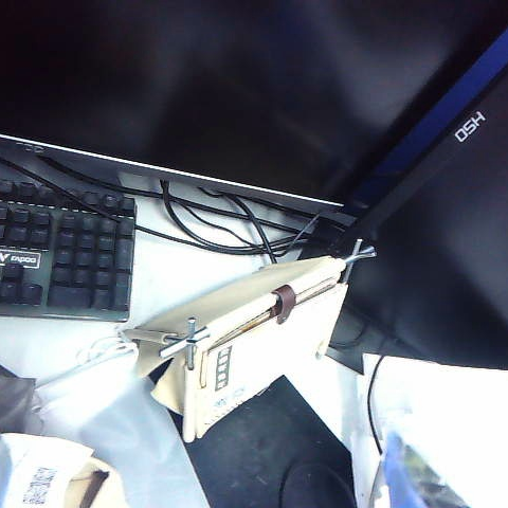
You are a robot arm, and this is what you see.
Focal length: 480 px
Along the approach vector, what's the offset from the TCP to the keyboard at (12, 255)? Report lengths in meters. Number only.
0.333

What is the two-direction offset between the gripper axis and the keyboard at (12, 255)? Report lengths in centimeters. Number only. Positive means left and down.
22.1, 16.7

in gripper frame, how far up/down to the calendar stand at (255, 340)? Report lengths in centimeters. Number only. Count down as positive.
21.6

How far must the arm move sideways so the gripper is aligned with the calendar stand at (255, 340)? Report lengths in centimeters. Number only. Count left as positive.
-1.6

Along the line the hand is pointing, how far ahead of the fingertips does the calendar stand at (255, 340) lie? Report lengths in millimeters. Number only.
270

